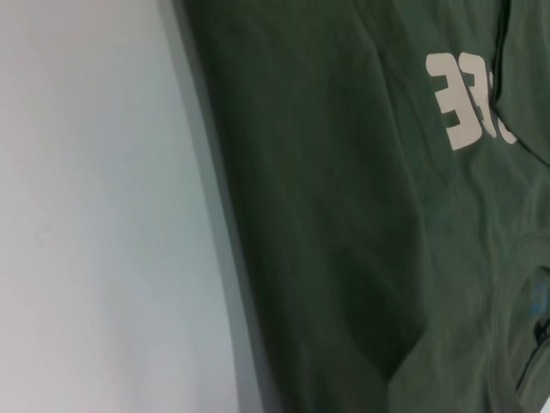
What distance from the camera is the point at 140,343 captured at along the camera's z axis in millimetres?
156

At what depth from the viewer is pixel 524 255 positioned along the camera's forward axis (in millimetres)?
336

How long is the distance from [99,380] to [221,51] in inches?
4.50

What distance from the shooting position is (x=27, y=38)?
0.475 feet

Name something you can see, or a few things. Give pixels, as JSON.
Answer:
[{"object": "shirt", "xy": [345, 216]}]

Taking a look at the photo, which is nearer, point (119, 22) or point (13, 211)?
point (13, 211)

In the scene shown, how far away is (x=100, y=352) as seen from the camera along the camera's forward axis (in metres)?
0.147

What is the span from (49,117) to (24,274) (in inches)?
1.72

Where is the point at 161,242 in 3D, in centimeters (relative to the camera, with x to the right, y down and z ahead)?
(-3.4, 1.0, 16.5)

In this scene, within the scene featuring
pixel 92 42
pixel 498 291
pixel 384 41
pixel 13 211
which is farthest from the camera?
pixel 498 291

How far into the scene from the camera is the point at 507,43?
359 millimetres

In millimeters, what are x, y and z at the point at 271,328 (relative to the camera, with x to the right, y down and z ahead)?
(1, 42, 189)

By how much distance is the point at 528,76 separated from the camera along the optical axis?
38.1cm

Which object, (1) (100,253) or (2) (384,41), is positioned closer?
(1) (100,253)

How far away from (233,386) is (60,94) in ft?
0.350

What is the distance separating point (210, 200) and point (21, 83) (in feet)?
0.222

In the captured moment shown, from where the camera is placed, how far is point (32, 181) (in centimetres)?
14.1

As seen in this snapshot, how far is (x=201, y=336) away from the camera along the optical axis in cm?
17.0
